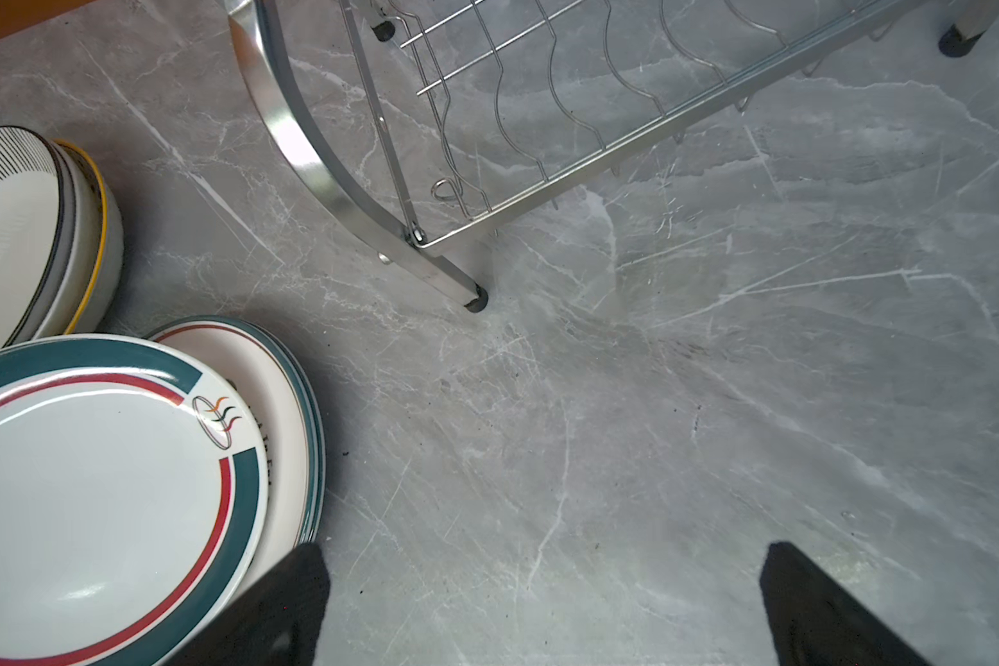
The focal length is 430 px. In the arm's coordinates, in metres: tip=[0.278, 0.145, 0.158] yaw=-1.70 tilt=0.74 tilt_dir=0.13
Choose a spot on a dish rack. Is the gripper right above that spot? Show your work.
Dish rack: pixel (734, 29)
Where the gripper would land: (617, 491)
Offset right in the picture ~ 0.083 m
Offset up in the picture ~ 0.267 m
Picture right, in the arm's axes = (cos(yaw), sin(yaw)) = (cos(-1.70), sin(-1.70)) = (-0.129, -0.992)
Picture up, in the arm's axes = (-sin(yaw), cos(yaw)) = (0.992, -0.129)
Move = offset right * picture right + offset up * picture up = 0.083 * (-0.129, -0.992) + 0.267 * (0.992, -0.129) = (0.254, -0.117) m
New position = tip + move = (0.278, 0.145) + (0.254, -0.117) = (0.532, 0.028) m
Distance to move = sqrt(0.254**2 + (-0.117)**2) = 0.280 m
Lined up (within 0.02 m)? 0.280 >= 0.02, so no
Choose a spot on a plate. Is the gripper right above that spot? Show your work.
Plate: pixel (110, 454)
Where the gripper would land: (617, 491)
Offset right in the picture ~ -0.324 m
Offset up in the picture ~ 0.014 m
Picture right, in the arm's axes = (cos(yaw), sin(yaw)) = (cos(-1.70), sin(-1.70)) = (-0.129, -0.992)
Picture up, in the arm's axes = (-sin(yaw), cos(yaw)) = (0.992, -0.129)
Move = offset right * picture right + offset up * picture up = -0.324 * (-0.129, -0.992) + 0.014 * (0.992, -0.129) = (0.056, 0.320) m
New position = tip + move = (0.278, 0.145) + (0.056, 0.320) = (0.334, 0.465) m
Distance to move = sqrt(0.056**2 + 0.320**2) = 0.325 m
Lined up (within 0.02 m)? 0.325 >= 0.02, so no
